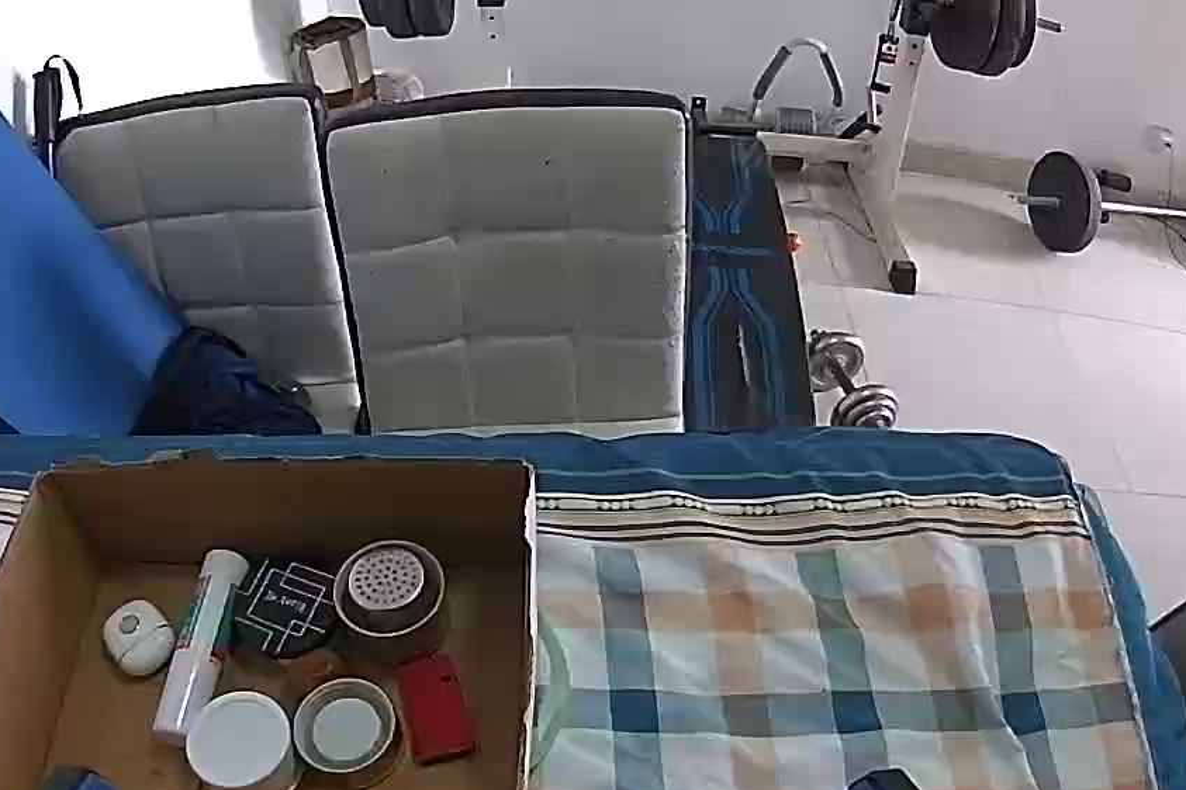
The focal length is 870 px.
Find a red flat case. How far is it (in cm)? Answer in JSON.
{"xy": [439, 709], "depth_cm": 53.5}
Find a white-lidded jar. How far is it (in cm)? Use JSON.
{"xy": [239, 741], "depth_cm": 50.2}
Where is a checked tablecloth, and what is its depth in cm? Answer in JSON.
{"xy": [764, 766], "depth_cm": 50.4}
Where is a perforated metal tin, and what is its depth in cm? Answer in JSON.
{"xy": [390, 586], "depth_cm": 53.0}
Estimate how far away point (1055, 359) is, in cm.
170.4
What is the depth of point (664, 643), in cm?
56.2
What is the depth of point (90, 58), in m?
1.062
